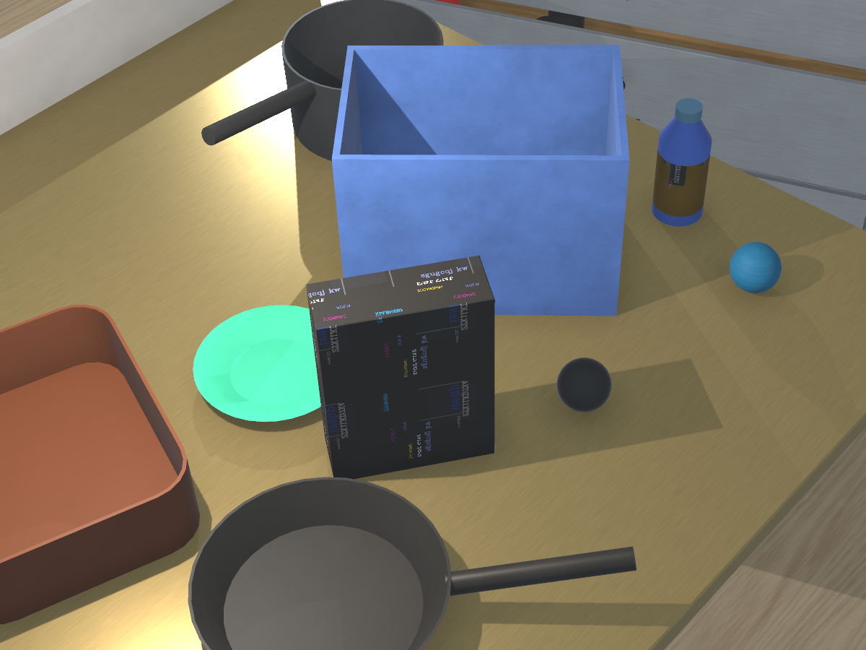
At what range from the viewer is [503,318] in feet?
5.38

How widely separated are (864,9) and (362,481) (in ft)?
4.20

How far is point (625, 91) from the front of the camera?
8.213ft

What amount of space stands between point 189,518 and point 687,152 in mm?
689

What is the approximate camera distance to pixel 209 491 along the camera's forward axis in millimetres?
1478

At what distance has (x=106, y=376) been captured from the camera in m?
1.59

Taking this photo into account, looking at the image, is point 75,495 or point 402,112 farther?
point 402,112

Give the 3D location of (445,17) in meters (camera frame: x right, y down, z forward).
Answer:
(0.022, -0.527, 2.536)

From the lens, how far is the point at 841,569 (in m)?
2.48

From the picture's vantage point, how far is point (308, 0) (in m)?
2.10

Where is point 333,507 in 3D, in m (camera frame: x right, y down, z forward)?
(-0.096, 0.177, 1.434)

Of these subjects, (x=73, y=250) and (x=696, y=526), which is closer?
(x=696, y=526)

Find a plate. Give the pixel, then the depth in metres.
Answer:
(260, 365), 1.593 metres

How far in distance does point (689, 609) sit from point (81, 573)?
22.34 inches

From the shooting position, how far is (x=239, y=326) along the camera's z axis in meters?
1.62

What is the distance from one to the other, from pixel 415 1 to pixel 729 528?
4.515 ft

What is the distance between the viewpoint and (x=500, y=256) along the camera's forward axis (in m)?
1.58
